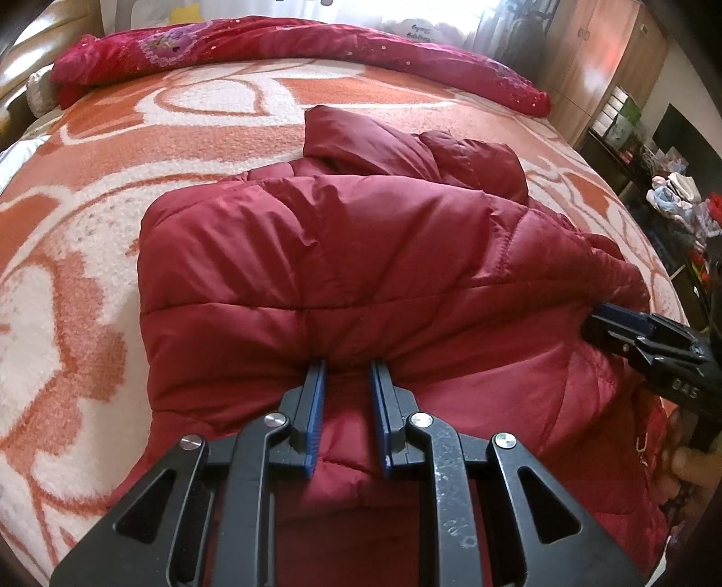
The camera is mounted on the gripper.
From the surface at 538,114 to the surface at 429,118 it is 27.5 inches.
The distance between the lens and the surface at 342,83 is 16.7 inches.
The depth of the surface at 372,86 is 17.3 inches.
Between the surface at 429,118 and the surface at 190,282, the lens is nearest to the surface at 190,282.
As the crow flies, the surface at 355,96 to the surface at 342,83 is 2.9 inches.
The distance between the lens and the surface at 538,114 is 26.0 inches.
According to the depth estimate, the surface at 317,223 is 4.6 inches from the camera.
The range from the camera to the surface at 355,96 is 15.5 inches.
